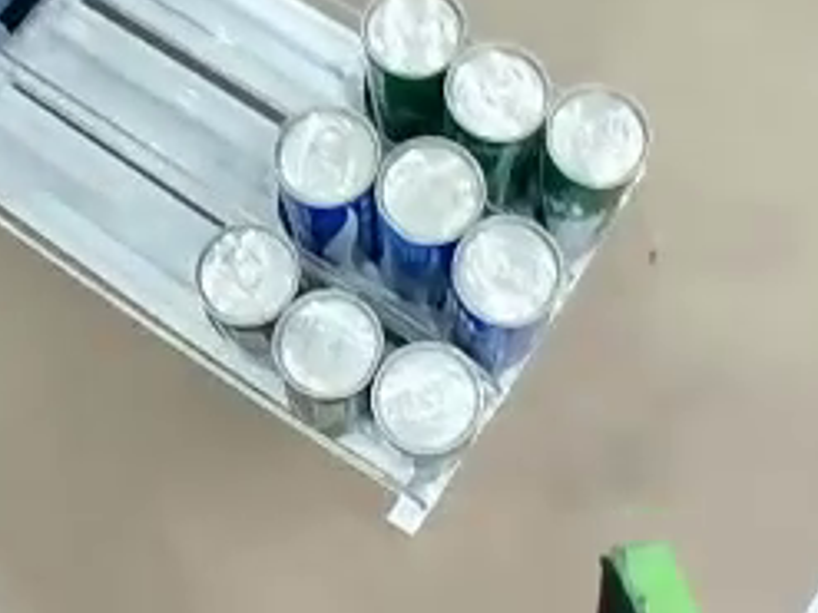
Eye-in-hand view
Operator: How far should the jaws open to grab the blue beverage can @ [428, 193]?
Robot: Approximately 4.3 cm.
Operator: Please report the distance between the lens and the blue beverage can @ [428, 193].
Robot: Roughly 55.5 cm from the viewpoint.
